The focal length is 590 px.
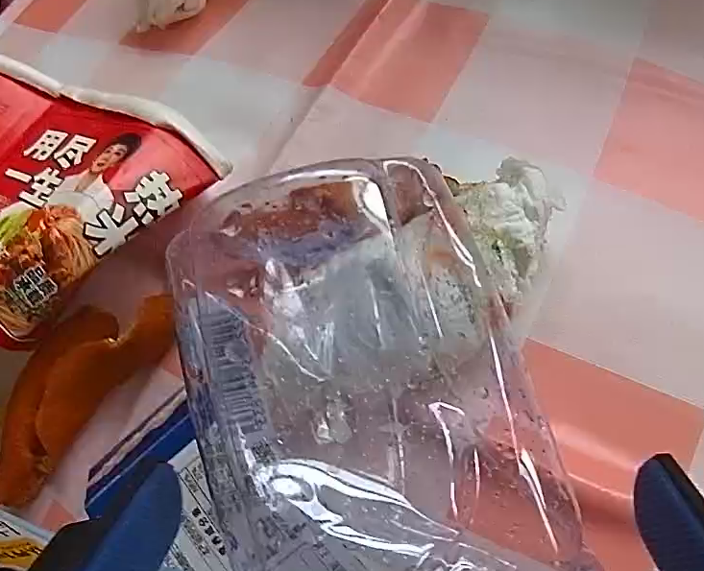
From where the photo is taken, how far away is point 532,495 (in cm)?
13.8

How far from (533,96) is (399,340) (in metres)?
0.105

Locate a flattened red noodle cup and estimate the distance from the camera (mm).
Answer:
(57,215), 153 mm

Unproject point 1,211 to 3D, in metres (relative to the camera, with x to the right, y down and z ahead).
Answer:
(-0.114, -0.024, 0.166)

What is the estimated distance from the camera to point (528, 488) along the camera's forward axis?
0.139 metres

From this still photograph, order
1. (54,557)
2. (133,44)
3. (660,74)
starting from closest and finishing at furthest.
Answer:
1. (54,557)
2. (660,74)
3. (133,44)

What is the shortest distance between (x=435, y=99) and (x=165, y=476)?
5.83 inches

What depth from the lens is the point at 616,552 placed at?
5.00 inches

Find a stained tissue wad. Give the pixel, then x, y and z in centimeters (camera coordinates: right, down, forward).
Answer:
(508, 215), at (3.8, -1.7, 14.0)

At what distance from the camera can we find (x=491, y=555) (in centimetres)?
13.4

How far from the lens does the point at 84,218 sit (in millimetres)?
149

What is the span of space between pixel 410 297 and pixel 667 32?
6.01 inches

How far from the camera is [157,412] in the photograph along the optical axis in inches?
6.71

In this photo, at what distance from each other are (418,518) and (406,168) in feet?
0.295

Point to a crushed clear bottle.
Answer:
(393, 445)

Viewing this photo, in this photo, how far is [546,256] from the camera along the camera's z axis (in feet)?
0.538

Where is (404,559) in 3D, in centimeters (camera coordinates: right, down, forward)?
(1.2, 6.5, 13.1)

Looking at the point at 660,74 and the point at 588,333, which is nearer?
the point at 588,333

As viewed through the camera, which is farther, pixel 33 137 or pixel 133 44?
pixel 133 44

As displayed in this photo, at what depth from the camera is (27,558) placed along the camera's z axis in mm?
123
